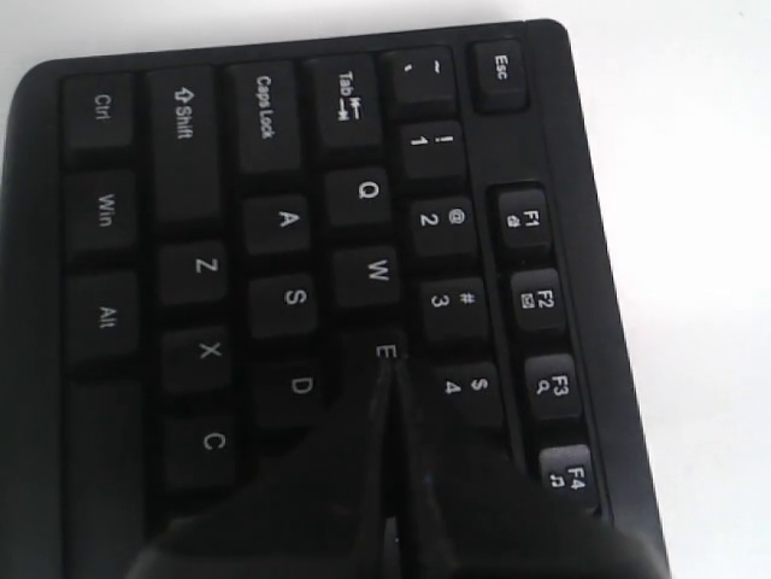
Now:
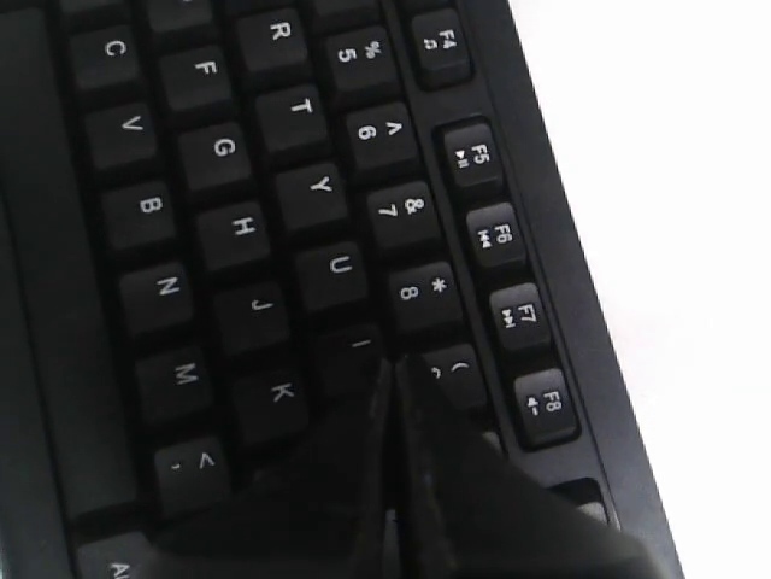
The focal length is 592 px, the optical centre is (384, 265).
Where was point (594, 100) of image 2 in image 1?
[711, 510]
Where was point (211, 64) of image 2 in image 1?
hidden
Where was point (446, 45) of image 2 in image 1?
[573, 483]
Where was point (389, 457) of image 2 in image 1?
on the gripper
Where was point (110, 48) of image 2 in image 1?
[208, 440]
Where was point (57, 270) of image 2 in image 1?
out of view
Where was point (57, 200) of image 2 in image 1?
out of view
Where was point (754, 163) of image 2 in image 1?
out of view
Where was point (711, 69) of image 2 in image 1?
out of view
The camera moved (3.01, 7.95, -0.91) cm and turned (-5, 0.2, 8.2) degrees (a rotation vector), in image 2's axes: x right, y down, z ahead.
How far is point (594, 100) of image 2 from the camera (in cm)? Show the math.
In image 1: (711, 510)
Lens distortion: small
Corrected for the turn = (711, 510) rotated by (5, -0.2, -8.2) degrees = (726, 404)
Shift in y = 404 - 100 = 304 px
Pixels from centre = 404 - 265 = 139 px
Depth = (focal length * move down - pixels from centre * move ahead) / shift = (592 * 7.95 - 139 * (-0.91)) / 304 = (4706.4 - (-126.49)) / 304 = 4832.89 / 304 = 15.9 cm
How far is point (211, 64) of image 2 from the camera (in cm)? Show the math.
In image 1: hidden, so can't triangulate
Depth: about 13.6 cm
